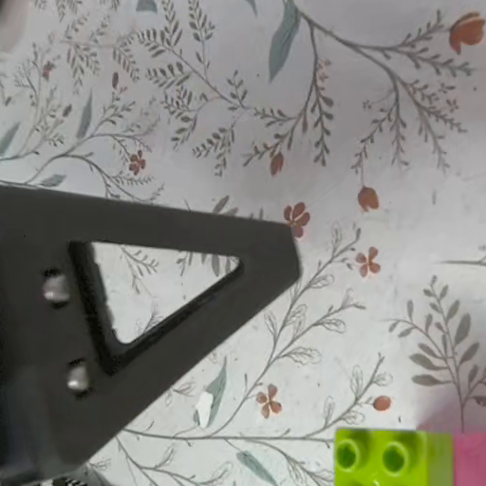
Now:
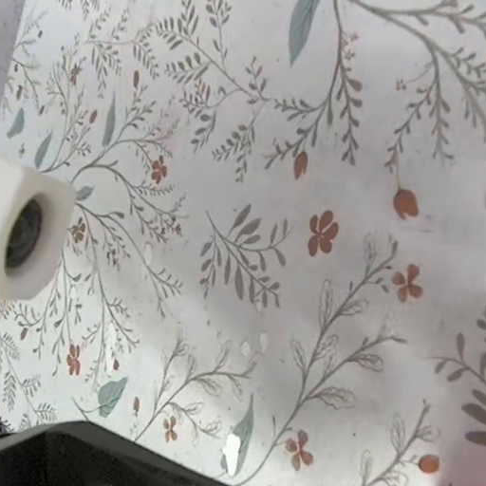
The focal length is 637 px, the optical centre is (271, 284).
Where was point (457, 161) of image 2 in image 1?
[411, 167]
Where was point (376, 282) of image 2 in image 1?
[341, 261]
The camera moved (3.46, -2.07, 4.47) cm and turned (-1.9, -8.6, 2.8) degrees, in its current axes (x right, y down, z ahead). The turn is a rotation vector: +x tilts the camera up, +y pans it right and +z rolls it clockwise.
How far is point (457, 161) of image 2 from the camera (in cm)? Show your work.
In image 1: (411, 167)
Lens distortion: small, but non-square pixels can throw off triangulation
Depth by eye ≈ 21.1 cm
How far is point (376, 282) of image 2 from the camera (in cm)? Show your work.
In image 1: (341, 261)
Lens distortion: small
With the camera's turn undone = (341, 261) rotated by (1.9, 8.6, -2.8) degrees = (439, 233)
Parallax in x = 439 − 376 = 63 px
Pixels from centre = 439 − 271 = 168 px
Depth = (focal length × move right − pixels from centre × move ahead) ÷ parallax = (637 × 3.46 − 168 × 4.47) ÷ 63 = (2204.02 − 750.96) ÷ 63 = 1453.06 ÷ 63 = 23.1 cm
